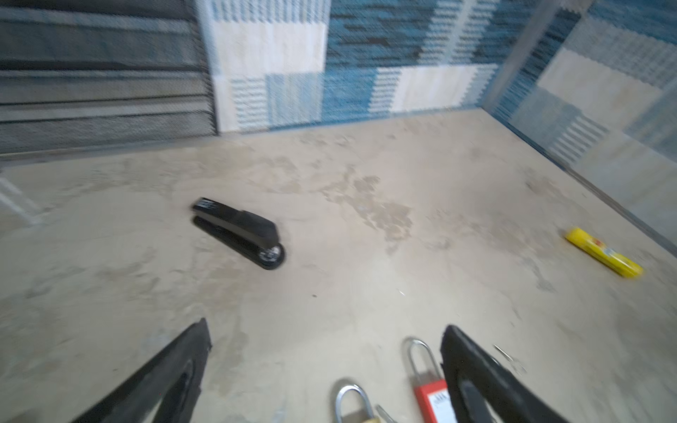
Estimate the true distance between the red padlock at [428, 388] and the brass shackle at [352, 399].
about 3.3 inches
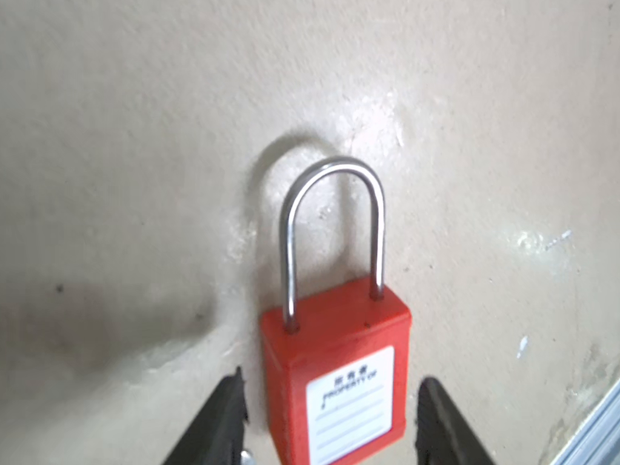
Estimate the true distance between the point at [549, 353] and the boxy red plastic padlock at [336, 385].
about 5.7 inches
